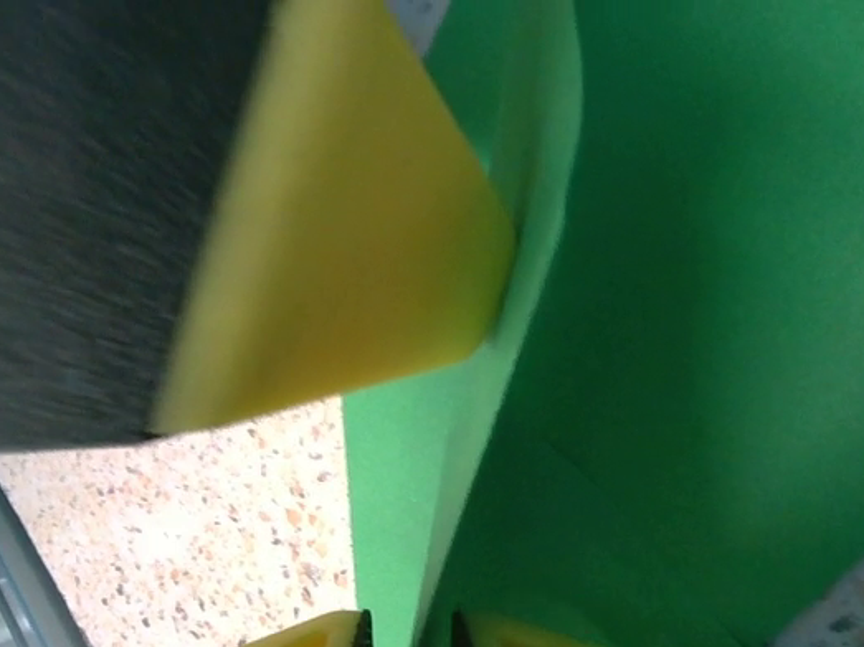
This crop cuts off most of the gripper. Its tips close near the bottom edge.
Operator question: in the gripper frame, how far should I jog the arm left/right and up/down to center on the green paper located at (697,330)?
3.7 centimeters right, 4.3 centimeters up
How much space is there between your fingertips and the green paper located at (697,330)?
5.8 centimeters
